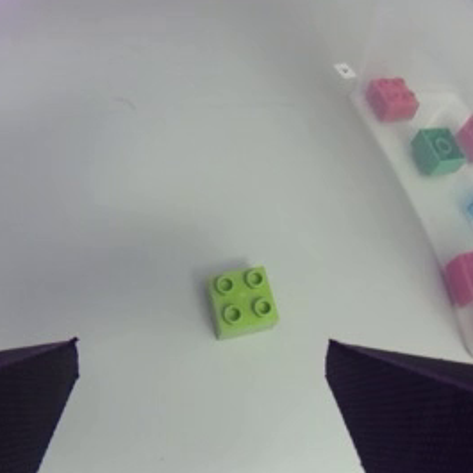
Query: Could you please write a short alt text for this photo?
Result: A robot gripper's view of a toy brick on a pale surface, with more bricks at the right edge.
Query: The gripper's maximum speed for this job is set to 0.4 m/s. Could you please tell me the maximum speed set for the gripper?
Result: The gripper's maximum speed is set to 0.4 m/s.
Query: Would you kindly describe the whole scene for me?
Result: The camera looks down at a plain, pale surface with a single toy brick sitting on it near the middle. More bricks in several colours are in a whitish container at the right edge. Two dark gripper fingers show in the bottom corners.
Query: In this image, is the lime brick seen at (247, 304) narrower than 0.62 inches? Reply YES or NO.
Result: NO
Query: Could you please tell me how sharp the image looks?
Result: Somewhat soft and hazy
